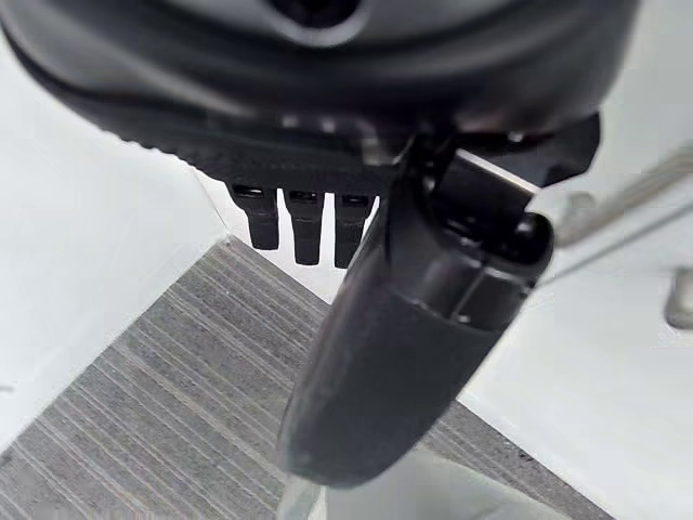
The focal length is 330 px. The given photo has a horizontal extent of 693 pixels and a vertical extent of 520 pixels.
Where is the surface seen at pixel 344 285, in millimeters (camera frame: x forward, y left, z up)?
(64, 3, -3)

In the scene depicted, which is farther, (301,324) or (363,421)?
(301,324)

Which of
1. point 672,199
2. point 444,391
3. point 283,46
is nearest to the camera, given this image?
point 283,46

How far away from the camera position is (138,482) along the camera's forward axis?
518mm

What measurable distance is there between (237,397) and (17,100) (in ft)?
1.571

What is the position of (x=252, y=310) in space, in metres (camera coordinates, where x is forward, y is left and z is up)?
(0.622, 0.203, -0.074)

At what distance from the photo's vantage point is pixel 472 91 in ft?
0.159

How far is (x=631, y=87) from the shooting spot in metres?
0.103

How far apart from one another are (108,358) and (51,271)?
0.223 m

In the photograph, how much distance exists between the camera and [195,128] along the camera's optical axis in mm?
56

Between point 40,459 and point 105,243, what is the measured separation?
38.1 centimetres

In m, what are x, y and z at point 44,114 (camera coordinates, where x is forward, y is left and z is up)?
(0.301, 0.293, 0.146)

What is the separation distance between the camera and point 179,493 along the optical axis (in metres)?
0.519

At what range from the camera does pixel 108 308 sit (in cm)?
53.9

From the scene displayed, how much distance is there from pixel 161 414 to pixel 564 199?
0.647 metres

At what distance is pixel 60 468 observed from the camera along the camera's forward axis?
512mm

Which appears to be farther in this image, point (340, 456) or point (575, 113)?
point (340, 456)

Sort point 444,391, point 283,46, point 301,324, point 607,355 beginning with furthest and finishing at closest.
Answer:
point 301,324 → point 607,355 → point 444,391 → point 283,46

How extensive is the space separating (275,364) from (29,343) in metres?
0.345

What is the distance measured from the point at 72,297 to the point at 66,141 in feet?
0.790

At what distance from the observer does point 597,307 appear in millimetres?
199

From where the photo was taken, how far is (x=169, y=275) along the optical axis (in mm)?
611

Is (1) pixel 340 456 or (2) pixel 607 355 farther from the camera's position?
(2) pixel 607 355
